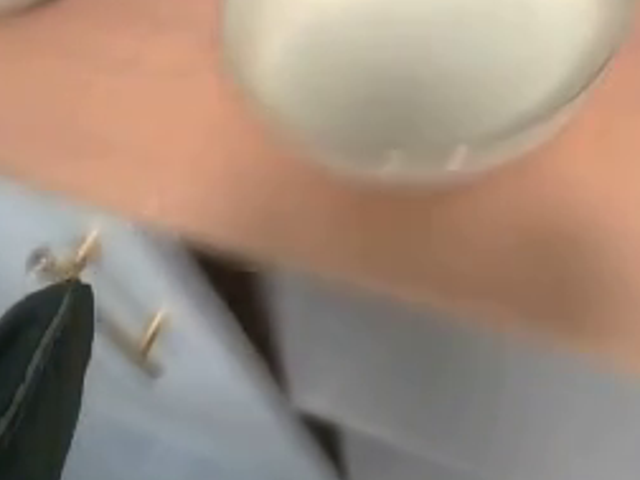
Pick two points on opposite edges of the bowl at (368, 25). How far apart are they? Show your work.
True size ≈ 13.4 cm
Edges: (224, 25), (628, 25)
Apparent size = 628 - 224 = 404 px
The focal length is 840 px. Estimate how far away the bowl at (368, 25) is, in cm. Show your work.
Depth = focal length × true size / apparent size = 840 × 13.4 / 404 = 27.9 cm
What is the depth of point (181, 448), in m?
1.082
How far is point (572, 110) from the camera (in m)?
0.258
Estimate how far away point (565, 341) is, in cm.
23.2
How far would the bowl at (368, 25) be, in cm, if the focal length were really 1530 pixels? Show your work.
Depth = focal length × true size / apparent size = 1530 × 13.4 / 404 = 50.7 cm
